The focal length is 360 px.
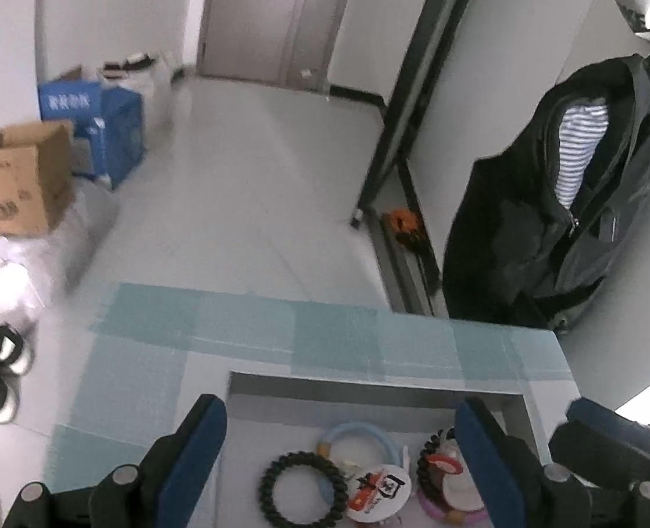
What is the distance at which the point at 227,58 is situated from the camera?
197.1 centimetres

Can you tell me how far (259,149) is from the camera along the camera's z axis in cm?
137.7

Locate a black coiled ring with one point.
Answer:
(303,488)

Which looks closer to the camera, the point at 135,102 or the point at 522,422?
the point at 522,422

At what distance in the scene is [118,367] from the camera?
0.207 meters

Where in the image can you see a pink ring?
(453, 514)

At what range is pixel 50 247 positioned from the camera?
2.072 feet

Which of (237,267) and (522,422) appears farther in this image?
(237,267)

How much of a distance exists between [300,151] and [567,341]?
1240mm

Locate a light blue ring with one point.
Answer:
(363, 427)

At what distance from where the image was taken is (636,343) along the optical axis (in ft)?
0.992

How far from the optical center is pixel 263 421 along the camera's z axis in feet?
0.663

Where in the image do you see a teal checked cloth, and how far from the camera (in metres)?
(246, 321), 0.264 metres

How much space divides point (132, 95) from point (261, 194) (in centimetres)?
57.2

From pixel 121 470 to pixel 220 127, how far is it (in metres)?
1.620

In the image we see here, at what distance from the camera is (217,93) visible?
5.939 feet

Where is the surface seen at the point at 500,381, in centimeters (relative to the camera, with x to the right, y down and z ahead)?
(15.2, 9.8, 27.0)

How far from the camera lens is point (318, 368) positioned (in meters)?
0.248

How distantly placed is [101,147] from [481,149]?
1.076 m

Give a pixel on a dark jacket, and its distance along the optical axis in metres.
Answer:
(572, 193), 0.324 metres

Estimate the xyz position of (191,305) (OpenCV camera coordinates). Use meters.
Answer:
(-0.103, 0.030, 0.261)

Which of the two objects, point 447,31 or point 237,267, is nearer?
point 237,267
